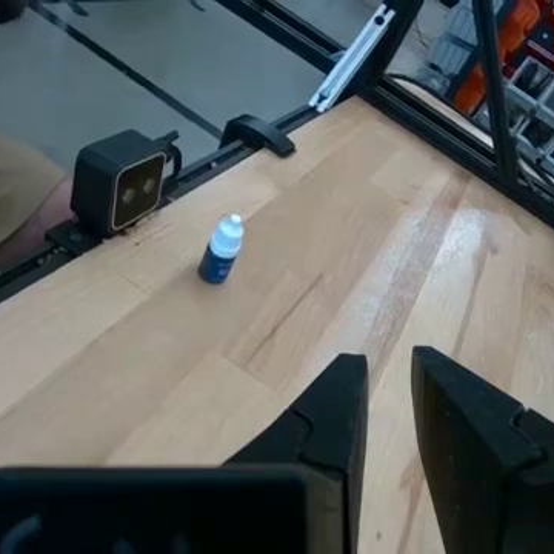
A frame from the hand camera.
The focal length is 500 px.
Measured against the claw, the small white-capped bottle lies left.
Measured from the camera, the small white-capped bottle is 288 mm away.
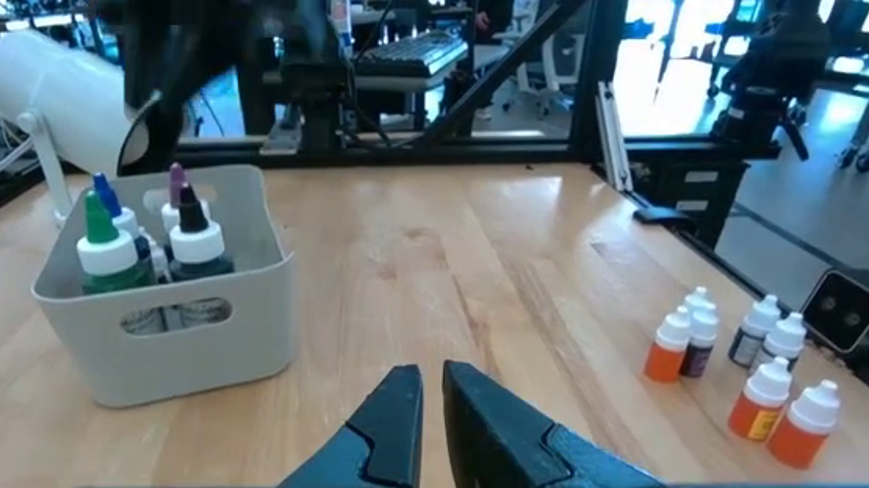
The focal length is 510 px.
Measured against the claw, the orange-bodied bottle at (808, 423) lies right.
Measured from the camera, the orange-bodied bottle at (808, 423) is 246 mm away.
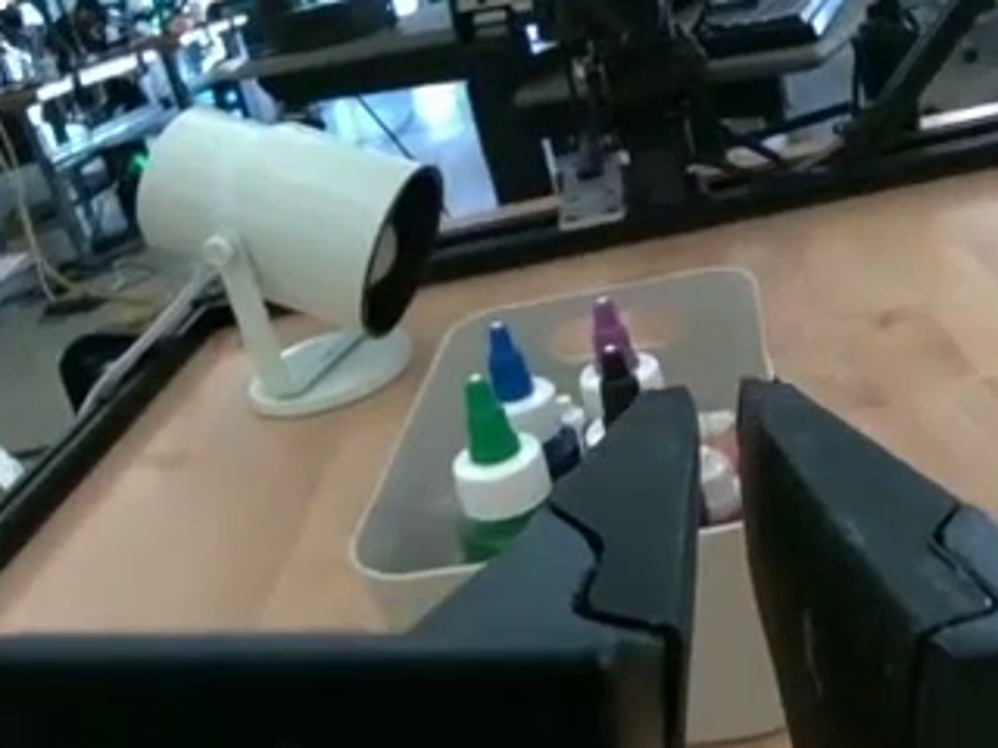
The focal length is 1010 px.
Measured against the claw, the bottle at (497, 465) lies left.
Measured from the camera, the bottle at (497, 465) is 303 mm away.
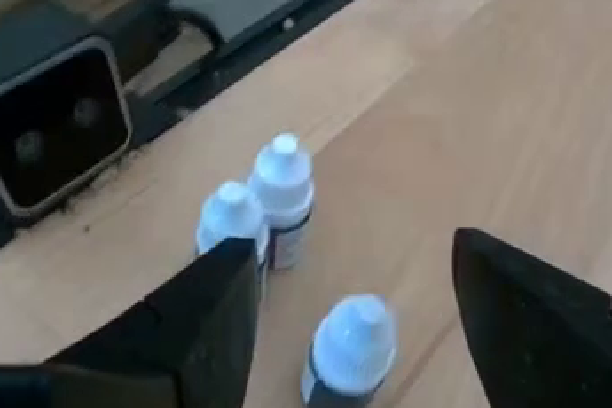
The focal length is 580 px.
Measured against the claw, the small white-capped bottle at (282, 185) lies left.
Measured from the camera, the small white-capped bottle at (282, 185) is 141 mm away.
